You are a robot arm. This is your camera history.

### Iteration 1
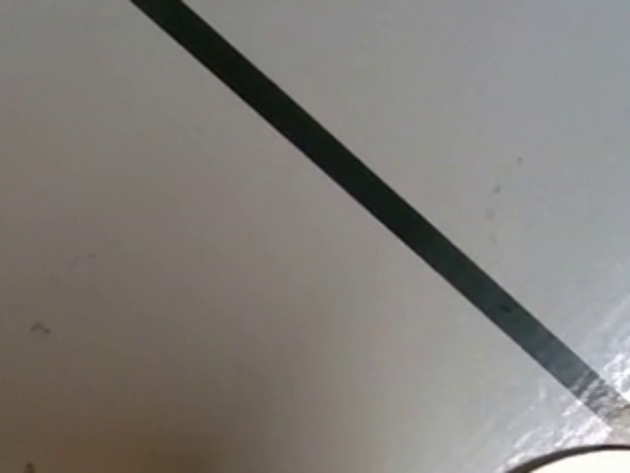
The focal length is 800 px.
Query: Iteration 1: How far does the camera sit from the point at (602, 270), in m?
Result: The point at (602, 270) sits about 0.105 meters away.

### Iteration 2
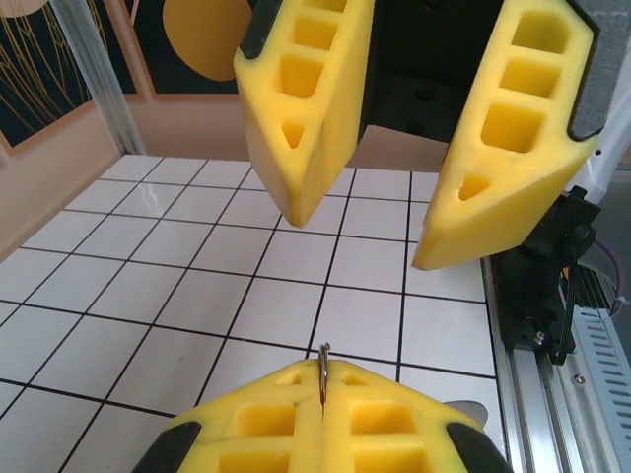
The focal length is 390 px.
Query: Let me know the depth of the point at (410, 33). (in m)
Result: Roughly 0.121 meters from the viewpoint.

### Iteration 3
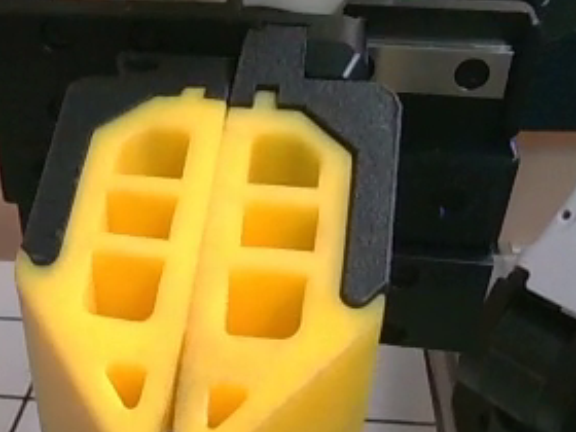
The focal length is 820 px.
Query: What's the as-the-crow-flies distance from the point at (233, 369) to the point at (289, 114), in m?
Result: Straight line: 0.044 meters.
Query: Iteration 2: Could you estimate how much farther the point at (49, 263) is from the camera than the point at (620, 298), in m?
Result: The point at (49, 263) sits 0.131 meters further back.

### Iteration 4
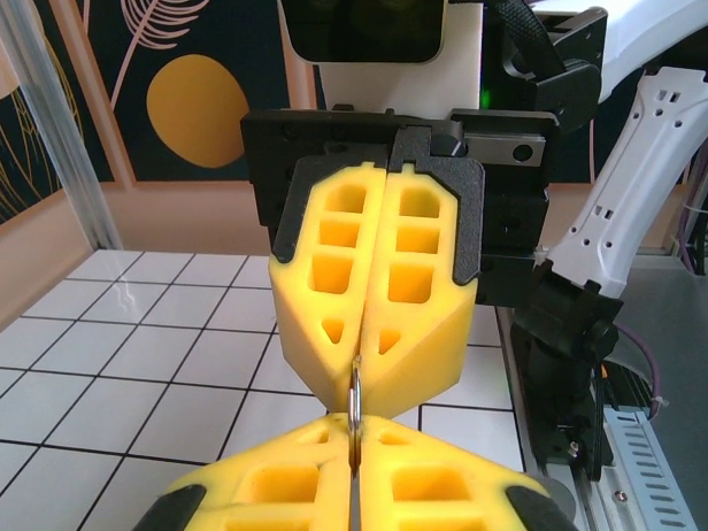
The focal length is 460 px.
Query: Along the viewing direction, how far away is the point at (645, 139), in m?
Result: It's about 0.381 meters away.
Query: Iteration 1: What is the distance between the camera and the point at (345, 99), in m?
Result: Roughly 0.098 meters from the viewpoint.
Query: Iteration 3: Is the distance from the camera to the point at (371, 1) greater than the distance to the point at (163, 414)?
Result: yes
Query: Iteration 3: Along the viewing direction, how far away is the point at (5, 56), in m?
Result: The depth is 0.148 meters.
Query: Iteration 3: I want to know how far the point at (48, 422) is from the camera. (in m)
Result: I'd estimate 0.114 meters.
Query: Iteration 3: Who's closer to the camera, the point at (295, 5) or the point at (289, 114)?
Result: That's the point at (289, 114).
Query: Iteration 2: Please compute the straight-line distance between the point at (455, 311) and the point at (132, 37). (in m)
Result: 0.740 meters
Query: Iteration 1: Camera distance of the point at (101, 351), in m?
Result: Roughly 0.097 meters.
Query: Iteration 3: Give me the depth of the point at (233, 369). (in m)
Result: Depth: 0.102 meters.
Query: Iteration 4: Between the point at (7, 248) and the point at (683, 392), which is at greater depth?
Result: It would be the point at (7, 248).
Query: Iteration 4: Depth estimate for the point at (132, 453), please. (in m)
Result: Looks like 0.463 meters.
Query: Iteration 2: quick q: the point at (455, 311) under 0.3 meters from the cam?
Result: no
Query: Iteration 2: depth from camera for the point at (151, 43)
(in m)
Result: 0.728 meters.
